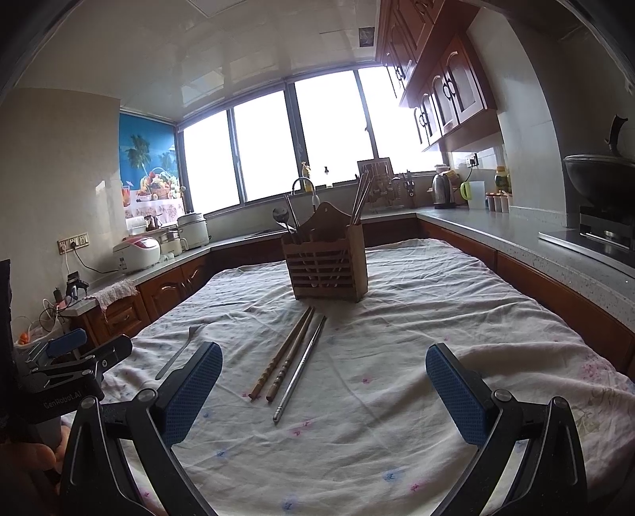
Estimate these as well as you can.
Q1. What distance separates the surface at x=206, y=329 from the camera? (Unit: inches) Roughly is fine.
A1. The camera is 16in from the surface at x=206, y=329.

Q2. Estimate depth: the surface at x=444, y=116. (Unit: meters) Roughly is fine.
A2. It's 1.11m away.

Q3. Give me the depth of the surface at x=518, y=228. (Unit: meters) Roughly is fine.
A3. Maybe 0.54m.

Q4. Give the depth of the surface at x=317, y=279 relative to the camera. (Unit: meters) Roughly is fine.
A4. That's 0.47m.

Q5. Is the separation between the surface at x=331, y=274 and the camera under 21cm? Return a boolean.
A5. False

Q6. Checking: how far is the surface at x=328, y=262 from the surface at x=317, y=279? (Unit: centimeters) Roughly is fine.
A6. The distance is about 5cm.

